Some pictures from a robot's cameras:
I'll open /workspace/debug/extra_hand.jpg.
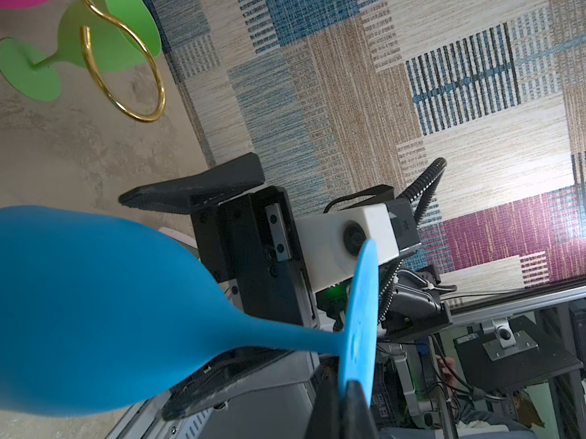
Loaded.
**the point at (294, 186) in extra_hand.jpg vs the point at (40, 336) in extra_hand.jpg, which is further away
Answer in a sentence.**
The point at (294, 186) in extra_hand.jpg is more distant.

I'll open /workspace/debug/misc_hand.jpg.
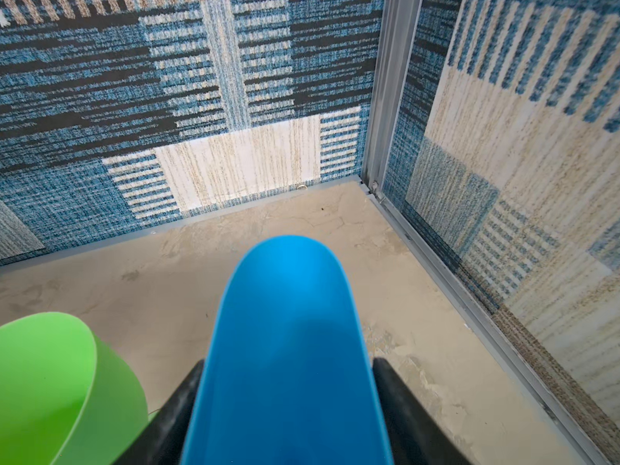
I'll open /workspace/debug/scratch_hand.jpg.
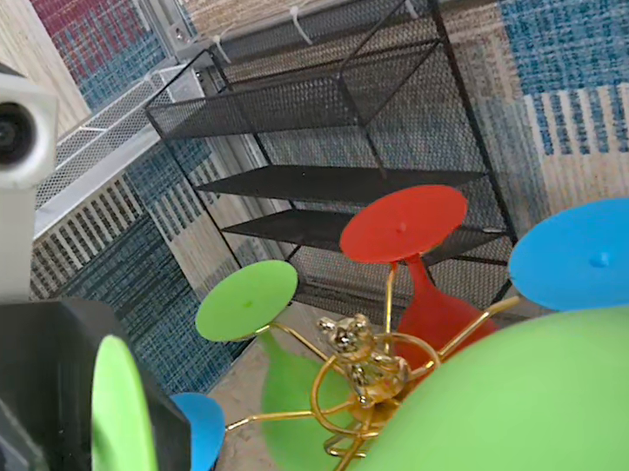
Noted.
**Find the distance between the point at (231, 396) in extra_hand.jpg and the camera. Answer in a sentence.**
The camera is 181 mm from the point at (231, 396) in extra_hand.jpg.

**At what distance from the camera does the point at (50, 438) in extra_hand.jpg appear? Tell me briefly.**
Roughly 400 mm.

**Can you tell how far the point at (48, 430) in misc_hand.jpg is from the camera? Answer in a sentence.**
The depth is 143 mm.

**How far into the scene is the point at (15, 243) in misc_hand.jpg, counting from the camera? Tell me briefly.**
About 366 mm from the camera.

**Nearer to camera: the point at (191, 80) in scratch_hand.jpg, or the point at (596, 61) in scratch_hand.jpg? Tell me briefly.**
Going with the point at (596, 61) in scratch_hand.jpg.

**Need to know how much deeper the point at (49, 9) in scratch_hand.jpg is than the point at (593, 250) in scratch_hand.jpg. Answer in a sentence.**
The point at (49, 9) in scratch_hand.jpg sits 401 mm further back.

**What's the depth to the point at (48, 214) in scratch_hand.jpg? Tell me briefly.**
Approximately 656 mm.

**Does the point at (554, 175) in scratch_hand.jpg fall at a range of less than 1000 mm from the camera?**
Yes.

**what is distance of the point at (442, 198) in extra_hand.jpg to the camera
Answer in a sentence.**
I'd say 749 mm.

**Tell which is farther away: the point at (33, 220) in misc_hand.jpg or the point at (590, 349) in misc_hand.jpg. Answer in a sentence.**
My answer is the point at (33, 220) in misc_hand.jpg.

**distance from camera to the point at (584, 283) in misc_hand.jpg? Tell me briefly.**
250 mm from the camera.

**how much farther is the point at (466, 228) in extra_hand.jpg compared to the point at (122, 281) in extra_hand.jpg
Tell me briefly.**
Just about 620 mm.

